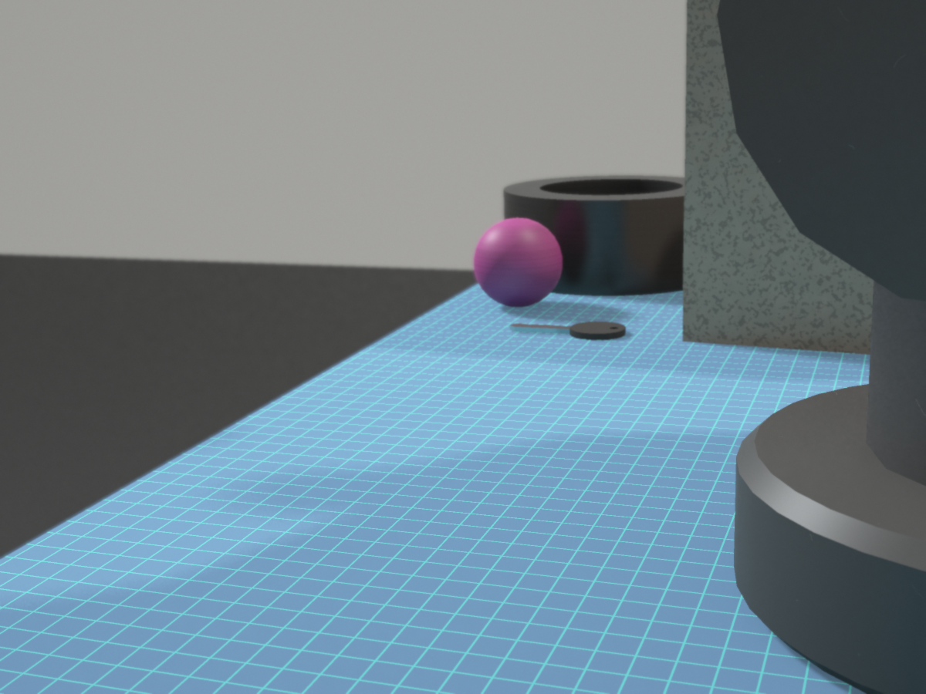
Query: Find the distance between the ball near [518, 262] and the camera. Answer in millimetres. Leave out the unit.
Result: 595
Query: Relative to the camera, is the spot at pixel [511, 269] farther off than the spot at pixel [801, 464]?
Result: Yes
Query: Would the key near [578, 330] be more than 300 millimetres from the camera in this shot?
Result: Yes
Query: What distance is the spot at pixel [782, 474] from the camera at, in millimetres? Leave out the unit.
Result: 273
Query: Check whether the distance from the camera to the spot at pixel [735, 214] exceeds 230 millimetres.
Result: Yes
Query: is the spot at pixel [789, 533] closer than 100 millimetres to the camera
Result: No
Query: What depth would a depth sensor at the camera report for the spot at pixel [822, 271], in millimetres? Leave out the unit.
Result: 511
